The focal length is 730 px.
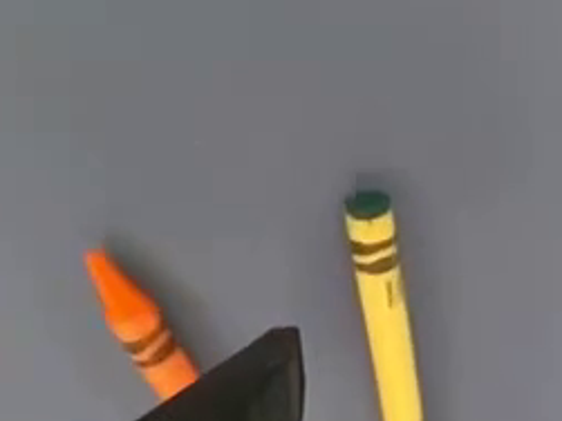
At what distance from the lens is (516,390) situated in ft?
0.483

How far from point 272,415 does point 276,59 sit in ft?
0.199

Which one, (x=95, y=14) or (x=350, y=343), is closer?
(x=95, y=14)

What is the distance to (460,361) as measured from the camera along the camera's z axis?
144 mm

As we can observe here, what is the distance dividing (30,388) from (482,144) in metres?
0.097

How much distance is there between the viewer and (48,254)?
0.442 ft

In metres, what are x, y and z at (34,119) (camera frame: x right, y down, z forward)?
(-0.039, -0.014, 0.125)

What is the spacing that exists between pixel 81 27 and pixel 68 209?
0.102ft

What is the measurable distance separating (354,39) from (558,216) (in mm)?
51

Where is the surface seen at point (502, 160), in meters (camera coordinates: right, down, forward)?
(0.040, -0.009, 0.127)

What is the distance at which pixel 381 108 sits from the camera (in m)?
0.124

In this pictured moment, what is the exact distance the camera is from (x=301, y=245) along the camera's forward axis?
0.134 metres

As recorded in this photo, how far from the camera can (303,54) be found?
0.120 metres

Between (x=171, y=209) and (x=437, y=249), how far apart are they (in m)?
0.049

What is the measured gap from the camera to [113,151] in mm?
127

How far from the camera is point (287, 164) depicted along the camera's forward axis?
5.03 inches

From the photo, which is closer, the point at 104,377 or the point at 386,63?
the point at 386,63

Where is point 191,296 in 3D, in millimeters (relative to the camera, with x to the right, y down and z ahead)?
(-16, 16, 138)

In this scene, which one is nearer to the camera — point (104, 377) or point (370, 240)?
point (370, 240)

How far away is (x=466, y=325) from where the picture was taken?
0.462 ft

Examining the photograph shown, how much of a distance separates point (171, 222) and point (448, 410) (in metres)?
0.070
